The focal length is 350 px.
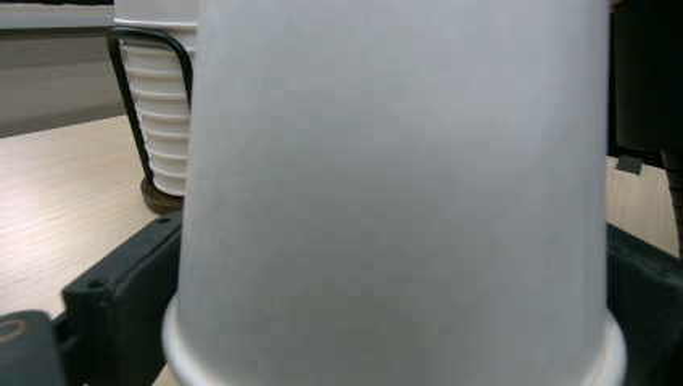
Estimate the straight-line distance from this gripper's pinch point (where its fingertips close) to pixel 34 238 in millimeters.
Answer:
256

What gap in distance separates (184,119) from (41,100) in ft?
4.99

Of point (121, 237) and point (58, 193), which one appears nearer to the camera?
point (121, 237)

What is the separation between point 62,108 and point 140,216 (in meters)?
1.49

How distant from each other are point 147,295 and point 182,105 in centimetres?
19.5

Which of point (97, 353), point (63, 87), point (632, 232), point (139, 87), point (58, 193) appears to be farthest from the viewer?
point (63, 87)

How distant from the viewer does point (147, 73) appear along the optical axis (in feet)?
0.73

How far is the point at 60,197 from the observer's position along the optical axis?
29.0 centimetres

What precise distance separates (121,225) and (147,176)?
0.149ft

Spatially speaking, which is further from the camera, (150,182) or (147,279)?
(150,182)

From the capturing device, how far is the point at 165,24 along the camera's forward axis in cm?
20.9

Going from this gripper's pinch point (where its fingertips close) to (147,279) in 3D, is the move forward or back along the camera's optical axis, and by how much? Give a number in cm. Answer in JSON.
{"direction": "back", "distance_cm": 4.8}

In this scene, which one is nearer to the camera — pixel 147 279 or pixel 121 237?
pixel 147 279

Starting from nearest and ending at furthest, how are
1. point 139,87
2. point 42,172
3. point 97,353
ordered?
point 97,353, point 139,87, point 42,172

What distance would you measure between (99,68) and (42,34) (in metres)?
0.19

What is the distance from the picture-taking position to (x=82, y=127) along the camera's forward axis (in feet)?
1.46

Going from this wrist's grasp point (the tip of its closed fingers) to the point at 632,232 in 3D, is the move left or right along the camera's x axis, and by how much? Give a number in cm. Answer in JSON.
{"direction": "right", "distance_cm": 20.9}

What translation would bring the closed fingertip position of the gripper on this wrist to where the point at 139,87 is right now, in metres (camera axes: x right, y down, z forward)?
(-0.147, -0.079, 0.122)

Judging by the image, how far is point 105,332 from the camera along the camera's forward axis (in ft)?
0.19

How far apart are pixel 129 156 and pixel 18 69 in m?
1.34

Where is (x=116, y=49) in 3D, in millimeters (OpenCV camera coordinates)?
(-150, -97, 232)

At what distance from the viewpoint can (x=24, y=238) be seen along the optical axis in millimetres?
239

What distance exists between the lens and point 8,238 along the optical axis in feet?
0.78

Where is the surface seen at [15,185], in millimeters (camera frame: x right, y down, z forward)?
(-287, -7, 305)

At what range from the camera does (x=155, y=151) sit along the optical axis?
0.835 ft

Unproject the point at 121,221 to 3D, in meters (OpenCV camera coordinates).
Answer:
(-0.165, 0.021, 0.261)

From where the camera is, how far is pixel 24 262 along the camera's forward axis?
218 mm
